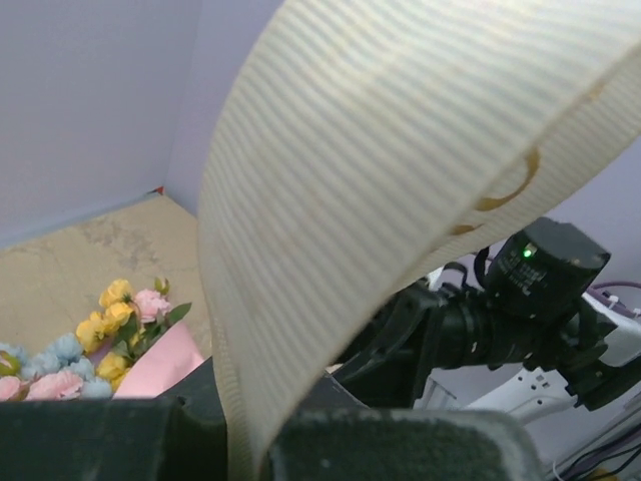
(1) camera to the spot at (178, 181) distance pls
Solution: 1039 millimeters
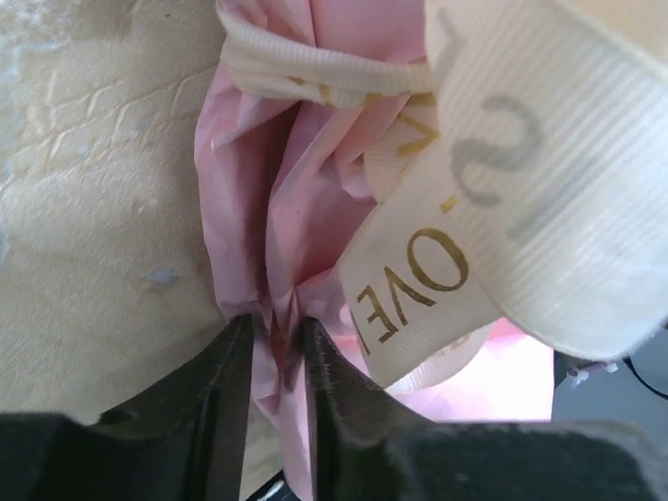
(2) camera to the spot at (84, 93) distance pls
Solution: 100 millimeters
